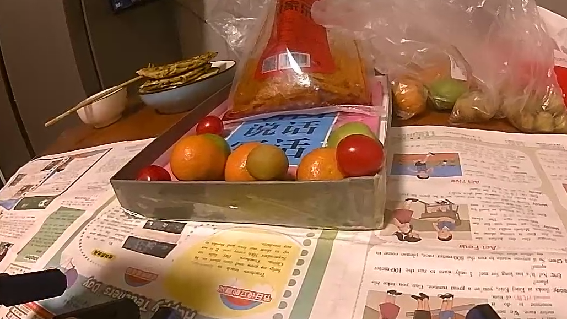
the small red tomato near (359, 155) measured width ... 2.8 centimetres
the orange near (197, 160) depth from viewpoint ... 22.0 centimetres
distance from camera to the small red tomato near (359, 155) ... 19.5 centimetres
